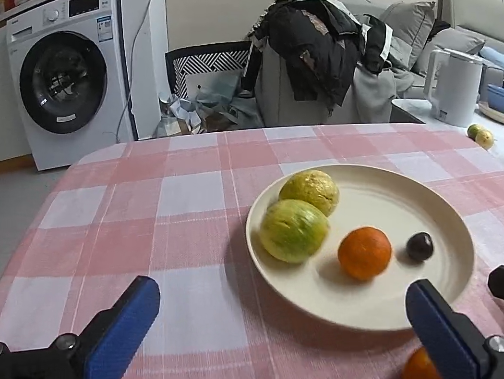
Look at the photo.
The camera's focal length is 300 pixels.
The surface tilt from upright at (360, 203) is 84 degrees.
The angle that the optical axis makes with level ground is 34 degrees.
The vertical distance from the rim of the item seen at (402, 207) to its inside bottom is 2 cm.
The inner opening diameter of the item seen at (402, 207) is 19 cm.
